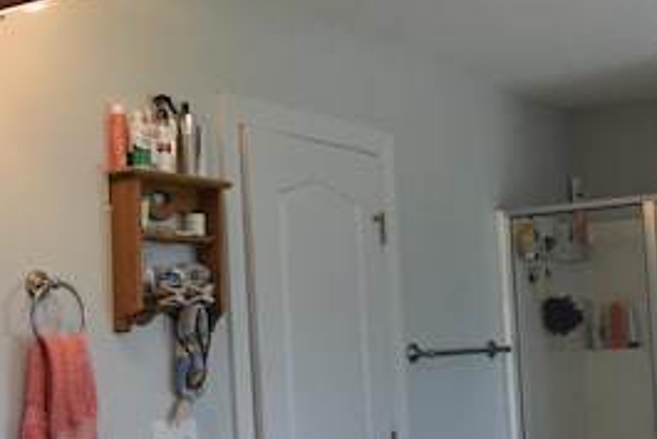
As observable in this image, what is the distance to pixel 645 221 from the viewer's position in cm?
201

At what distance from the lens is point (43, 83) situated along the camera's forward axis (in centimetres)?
283

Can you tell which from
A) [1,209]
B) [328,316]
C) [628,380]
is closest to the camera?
[628,380]

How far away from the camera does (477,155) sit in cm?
222

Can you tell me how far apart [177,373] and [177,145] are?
0.47 metres

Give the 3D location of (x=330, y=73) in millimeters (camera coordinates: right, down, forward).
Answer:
(7, -280, 2426)

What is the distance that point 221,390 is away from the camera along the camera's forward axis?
2.53 metres

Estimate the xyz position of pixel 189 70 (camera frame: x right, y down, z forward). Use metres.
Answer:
(-0.28, -0.30, 2.61)

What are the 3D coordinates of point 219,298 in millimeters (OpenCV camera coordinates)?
(-220, 163, 2539)

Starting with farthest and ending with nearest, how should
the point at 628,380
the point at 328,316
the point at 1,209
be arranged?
the point at 1,209
the point at 328,316
the point at 628,380

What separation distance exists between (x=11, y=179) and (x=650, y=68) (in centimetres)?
149

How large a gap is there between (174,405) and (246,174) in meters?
0.50

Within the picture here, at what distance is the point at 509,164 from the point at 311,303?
20.2 inches

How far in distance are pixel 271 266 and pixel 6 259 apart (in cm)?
69

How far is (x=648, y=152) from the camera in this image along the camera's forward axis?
202 centimetres

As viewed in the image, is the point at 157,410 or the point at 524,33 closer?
the point at 524,33

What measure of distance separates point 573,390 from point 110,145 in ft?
3.93

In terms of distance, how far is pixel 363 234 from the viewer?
2373 mm

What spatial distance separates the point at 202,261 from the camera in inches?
101

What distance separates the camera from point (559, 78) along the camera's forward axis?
7.00ft

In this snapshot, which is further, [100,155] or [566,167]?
[100,155]

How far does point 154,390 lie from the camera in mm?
2607

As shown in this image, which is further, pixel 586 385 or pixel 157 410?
pixel 157 410
